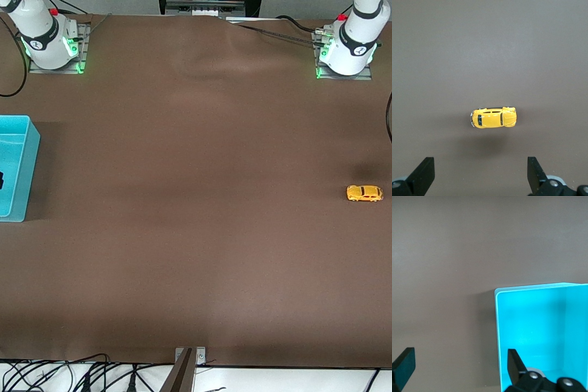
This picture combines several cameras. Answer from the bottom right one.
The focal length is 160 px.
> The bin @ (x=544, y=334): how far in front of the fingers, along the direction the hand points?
roughly 338 mm
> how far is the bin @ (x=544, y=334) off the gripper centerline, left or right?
248 mm right
